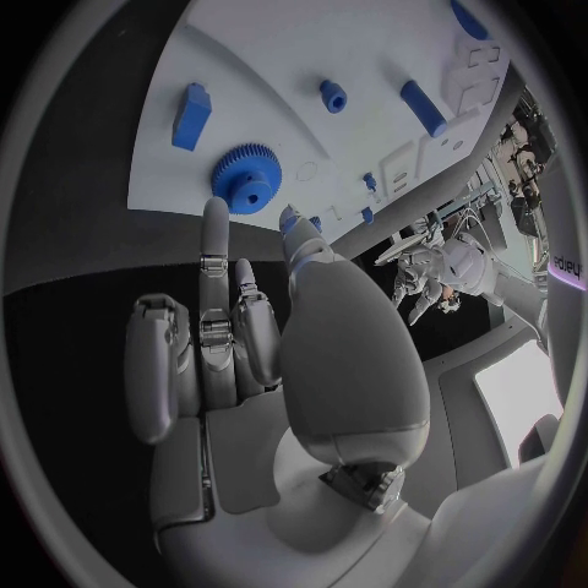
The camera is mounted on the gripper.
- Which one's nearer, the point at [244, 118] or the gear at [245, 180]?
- The point at [244, 118]
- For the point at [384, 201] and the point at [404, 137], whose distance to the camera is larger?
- The point at [384, 201]
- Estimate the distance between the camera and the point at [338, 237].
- Roughly 37.6 cm
